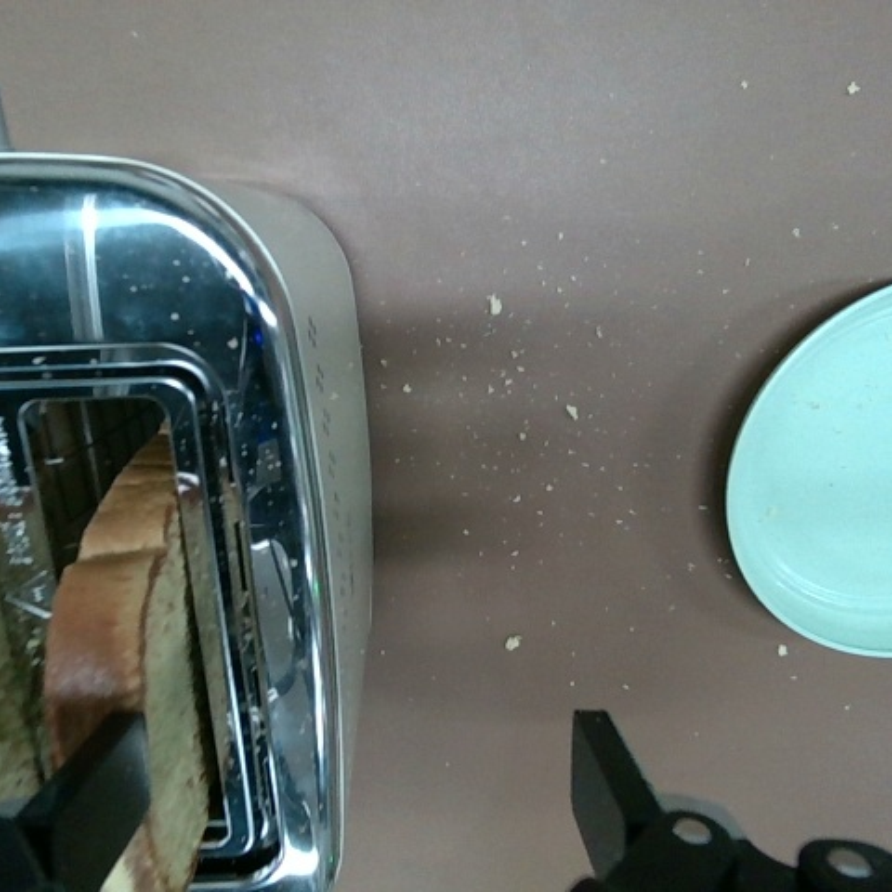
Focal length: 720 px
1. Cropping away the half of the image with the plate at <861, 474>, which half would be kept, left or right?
left
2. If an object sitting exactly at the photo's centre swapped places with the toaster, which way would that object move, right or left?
left
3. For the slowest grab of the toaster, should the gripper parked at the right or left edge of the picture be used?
right
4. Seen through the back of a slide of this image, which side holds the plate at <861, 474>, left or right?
left
